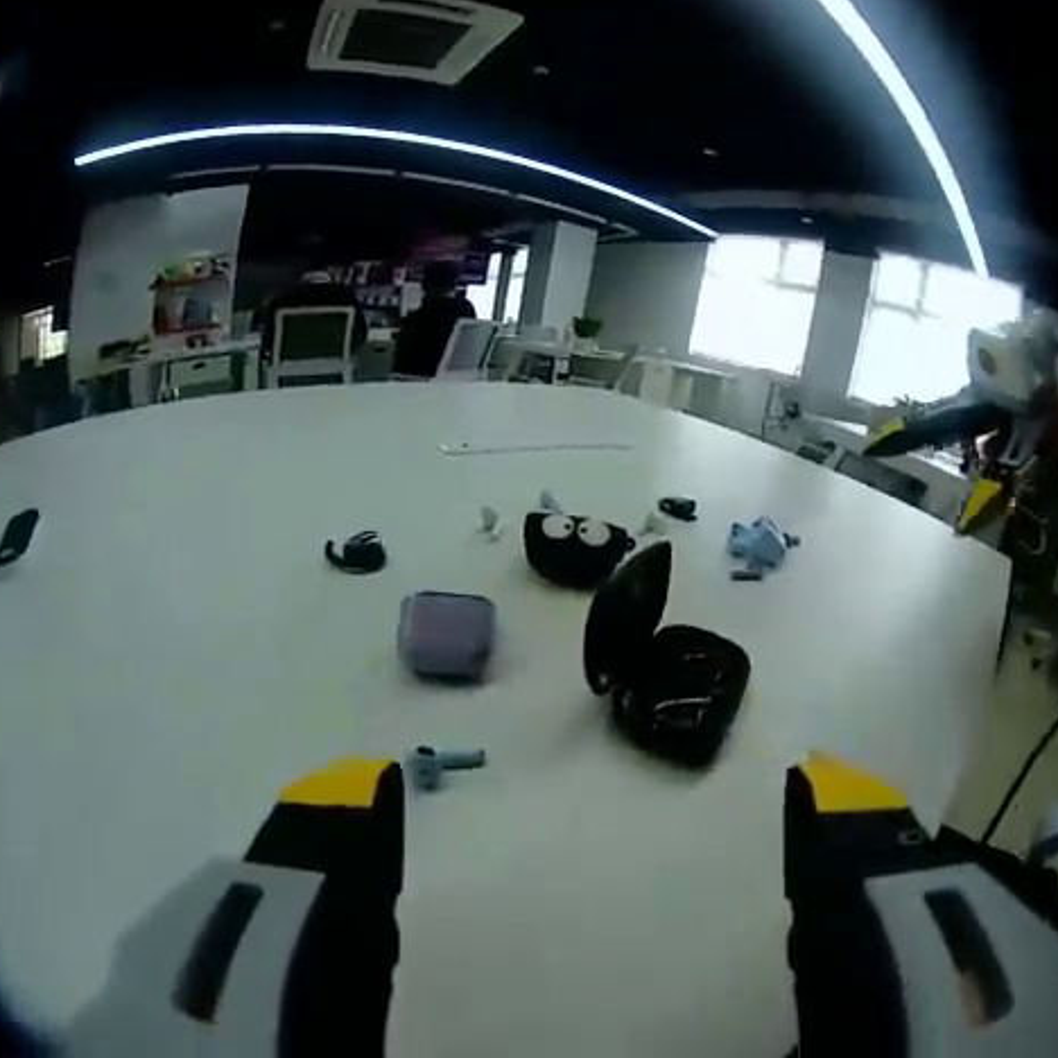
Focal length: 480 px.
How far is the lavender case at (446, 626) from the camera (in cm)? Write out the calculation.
True size ≈ 4.1 cm
Opposite edges: (441, 679), (450, 593)
Size in the image = √((450 - 441)² + (679 - 593)²) = 86 px
Distance = focal length · true size / size in the image = 480 · 4.1 / 86 = 22.9 cm
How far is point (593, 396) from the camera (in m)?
1.14
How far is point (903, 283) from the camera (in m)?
3.49
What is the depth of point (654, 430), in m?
0.88
